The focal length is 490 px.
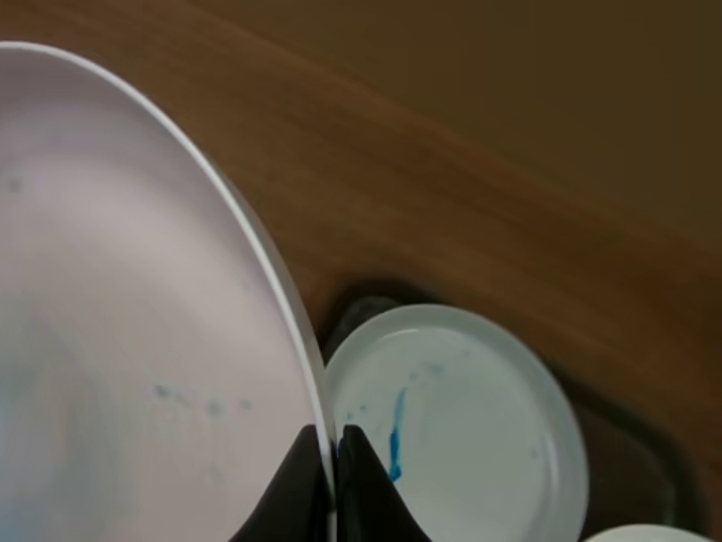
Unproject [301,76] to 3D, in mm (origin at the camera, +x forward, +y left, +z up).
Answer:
(489, 61, 197)

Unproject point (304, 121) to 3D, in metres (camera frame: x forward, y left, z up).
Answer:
(0.457, 0.054, 0.141)

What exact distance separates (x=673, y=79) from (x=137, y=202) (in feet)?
1.449

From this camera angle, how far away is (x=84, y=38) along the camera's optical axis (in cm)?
43.6

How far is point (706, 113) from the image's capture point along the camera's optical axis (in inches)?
16.38

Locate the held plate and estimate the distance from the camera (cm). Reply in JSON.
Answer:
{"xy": [80, 331], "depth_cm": 12.2}

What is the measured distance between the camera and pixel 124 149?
115 mm

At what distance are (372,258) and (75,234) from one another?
0.287 metres

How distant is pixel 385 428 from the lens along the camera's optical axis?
323mm

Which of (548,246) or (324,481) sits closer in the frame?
(324,481)

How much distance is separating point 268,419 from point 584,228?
1.474 ft

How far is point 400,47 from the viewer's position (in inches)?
18.22

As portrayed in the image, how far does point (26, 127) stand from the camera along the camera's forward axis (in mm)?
118

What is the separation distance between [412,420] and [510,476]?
0.074 m

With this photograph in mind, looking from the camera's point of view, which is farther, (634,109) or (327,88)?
(327,88)

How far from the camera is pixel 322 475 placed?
3.06 inches

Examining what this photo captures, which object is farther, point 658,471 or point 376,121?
point 376,121

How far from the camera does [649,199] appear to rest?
496 mm
